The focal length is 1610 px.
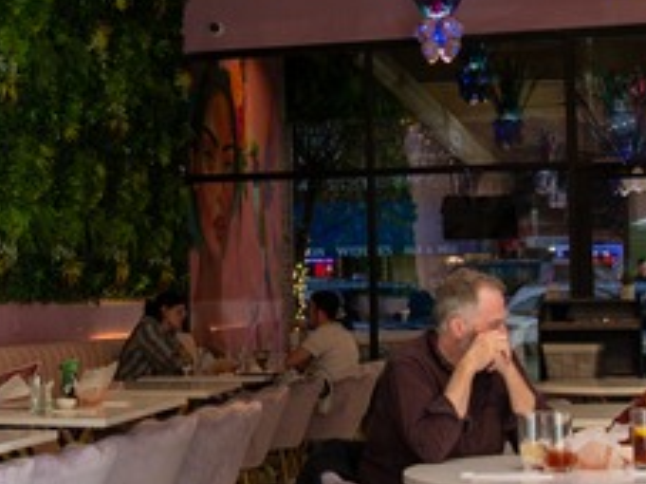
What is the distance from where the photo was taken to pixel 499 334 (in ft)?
17.9

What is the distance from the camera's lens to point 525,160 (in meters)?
13.8

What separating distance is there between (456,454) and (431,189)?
8451 mm

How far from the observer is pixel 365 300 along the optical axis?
14.0 meters

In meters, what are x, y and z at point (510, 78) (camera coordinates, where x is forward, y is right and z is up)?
(13.86, 1.55, 1.37)

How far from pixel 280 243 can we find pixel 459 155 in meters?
1.70

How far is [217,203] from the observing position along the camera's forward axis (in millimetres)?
14132

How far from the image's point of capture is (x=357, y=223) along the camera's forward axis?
14.0 metres

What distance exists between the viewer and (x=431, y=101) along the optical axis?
45.8ft

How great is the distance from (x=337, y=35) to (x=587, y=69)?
6.85 feet

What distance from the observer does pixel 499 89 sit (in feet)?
45.5

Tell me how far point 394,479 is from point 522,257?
8.52 metres

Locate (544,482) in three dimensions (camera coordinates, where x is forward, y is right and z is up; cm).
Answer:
(475, 63, -69)

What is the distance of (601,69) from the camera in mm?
13752

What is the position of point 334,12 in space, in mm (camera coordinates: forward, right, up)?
(13982, 82, 1970)

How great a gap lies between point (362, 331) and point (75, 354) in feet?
12.7

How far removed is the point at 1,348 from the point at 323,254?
4.88 metres

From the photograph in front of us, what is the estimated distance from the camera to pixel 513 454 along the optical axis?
577 centimetres
